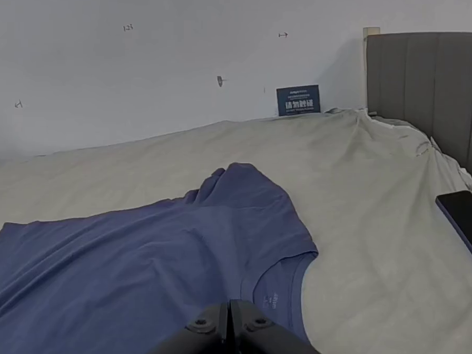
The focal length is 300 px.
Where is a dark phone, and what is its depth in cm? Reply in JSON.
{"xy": [464, 212], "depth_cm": 40.3}
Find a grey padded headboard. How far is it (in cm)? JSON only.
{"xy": [432, 79], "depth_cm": 60.6}
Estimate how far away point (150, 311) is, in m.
0.355
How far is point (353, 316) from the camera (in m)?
0.305
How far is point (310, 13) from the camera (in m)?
1.045
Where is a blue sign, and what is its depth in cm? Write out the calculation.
Position in the image: (292, 99)
Edges: (277, 102), (319, 98)
Apparent size = sqrt((319 - 277)^2 + (102 - 98)^2) = 42 px
True size: about 17.5 cm
Distance from the camera = focal length * true size / apparent size = 300 * 17.5 / 42 = 125.0 cm
